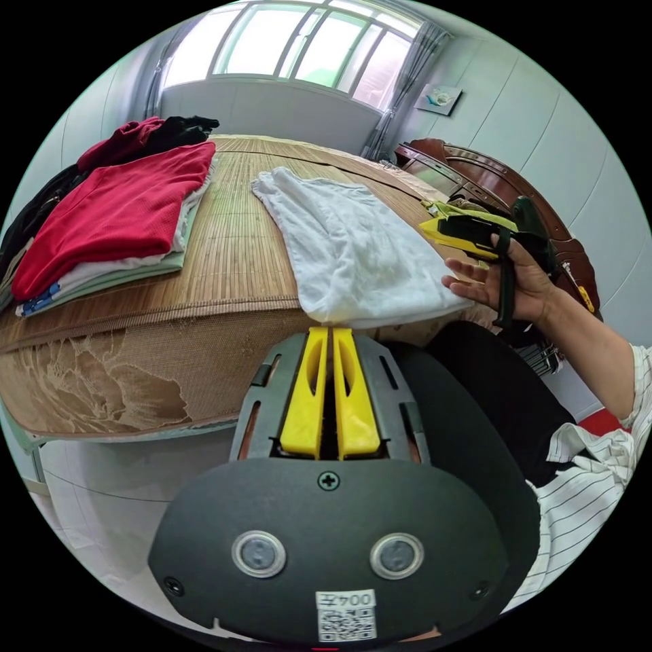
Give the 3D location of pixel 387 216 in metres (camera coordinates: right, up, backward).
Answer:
(0.167, 0.320, -0.467)

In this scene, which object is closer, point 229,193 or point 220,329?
point 220,329

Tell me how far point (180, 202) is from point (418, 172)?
263.0 centimetres

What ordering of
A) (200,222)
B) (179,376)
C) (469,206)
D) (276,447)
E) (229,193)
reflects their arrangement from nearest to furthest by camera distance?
(276,447) → (179,376) → (200,222) → (229,193) → (469,206)

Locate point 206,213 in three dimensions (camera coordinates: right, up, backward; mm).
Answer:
(-225, 218, -272)

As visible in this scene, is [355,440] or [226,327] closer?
[355,440]

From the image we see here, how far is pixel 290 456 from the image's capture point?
0.06m

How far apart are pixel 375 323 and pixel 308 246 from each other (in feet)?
0.45

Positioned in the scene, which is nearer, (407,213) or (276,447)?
(276,447)

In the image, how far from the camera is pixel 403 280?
288 millimetres

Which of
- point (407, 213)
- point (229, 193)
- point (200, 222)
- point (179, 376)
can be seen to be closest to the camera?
point (179, 376)

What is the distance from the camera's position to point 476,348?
11.80 inches

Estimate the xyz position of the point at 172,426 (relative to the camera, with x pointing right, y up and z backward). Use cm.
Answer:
(-25.7, -15.6, -23.0)

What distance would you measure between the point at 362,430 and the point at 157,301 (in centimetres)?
23.2

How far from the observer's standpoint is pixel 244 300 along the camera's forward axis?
0.20 m

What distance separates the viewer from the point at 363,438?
0.208 ft

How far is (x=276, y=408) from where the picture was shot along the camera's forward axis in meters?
0.07

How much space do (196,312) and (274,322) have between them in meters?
0.09

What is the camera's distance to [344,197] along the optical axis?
47.6 cm

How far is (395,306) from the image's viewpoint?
245mm

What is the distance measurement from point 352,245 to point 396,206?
664 millimetres

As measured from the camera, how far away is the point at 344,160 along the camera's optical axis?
110.1 cm

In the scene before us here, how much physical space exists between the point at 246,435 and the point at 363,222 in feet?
1.22
